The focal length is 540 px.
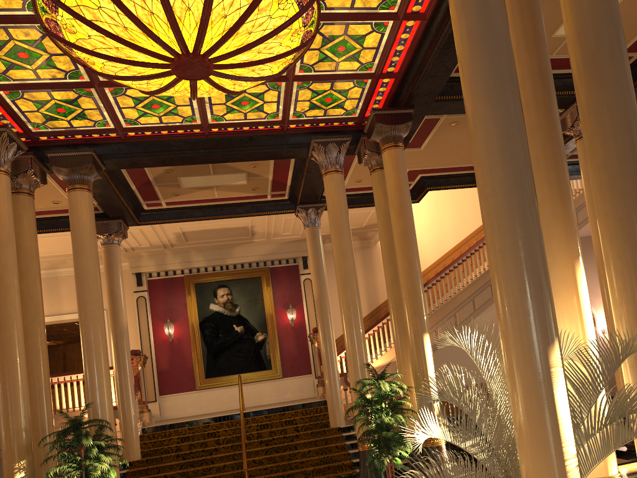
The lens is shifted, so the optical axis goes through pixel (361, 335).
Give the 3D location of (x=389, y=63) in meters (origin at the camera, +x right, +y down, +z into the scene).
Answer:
(0.34, -3.77, 7.50)

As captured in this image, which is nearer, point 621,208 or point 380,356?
point 621,208

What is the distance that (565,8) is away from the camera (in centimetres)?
369

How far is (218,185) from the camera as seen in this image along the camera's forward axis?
36.0ft

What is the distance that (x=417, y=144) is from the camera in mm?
10392

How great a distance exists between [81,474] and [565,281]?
21.0 ft

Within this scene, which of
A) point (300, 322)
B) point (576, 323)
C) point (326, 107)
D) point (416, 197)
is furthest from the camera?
point (300, 322)

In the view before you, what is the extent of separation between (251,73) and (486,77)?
409 centimetres

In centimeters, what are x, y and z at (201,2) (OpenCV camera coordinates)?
(-159, -322, 524)

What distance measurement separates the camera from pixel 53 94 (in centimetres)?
710

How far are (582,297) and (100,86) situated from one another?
6519 mm

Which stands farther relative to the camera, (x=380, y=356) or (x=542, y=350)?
(x=380, y=356)

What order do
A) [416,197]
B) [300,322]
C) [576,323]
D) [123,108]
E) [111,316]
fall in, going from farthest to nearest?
[300,322] > [416,197] > [111,316] > [123,108] > [576,323]

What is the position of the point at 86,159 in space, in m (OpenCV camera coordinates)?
(-4.15, -2.63, 8.09)

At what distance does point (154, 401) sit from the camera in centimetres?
1558

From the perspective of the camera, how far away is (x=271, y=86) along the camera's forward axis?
764 cm

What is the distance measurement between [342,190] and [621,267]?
243 inches

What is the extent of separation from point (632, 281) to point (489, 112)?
1395 millimetres

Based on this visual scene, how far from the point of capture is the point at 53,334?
17.7 meters

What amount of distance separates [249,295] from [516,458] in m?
13.7

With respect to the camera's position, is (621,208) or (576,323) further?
(576,323)

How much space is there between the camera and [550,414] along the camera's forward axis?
3168mm

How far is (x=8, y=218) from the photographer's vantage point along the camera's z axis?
723 centimetres
